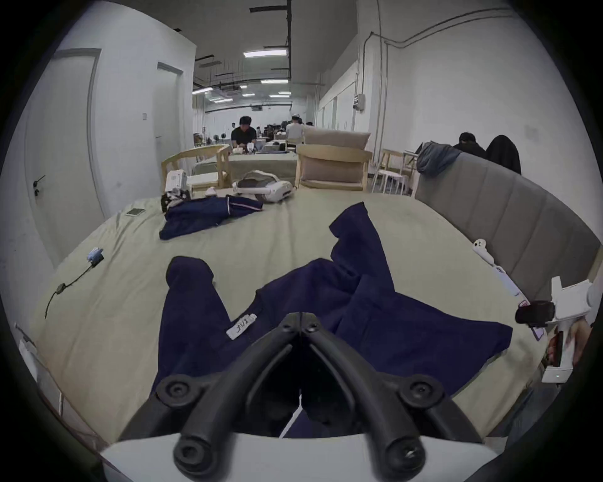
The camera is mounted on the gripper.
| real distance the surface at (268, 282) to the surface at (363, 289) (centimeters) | 19.1 |
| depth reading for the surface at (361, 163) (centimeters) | 112.7 |
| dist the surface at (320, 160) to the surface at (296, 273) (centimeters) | 97.3 |
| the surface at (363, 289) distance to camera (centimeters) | 32.8 |
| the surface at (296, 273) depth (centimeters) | 37.3 |
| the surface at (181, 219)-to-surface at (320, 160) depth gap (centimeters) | 58.1 |
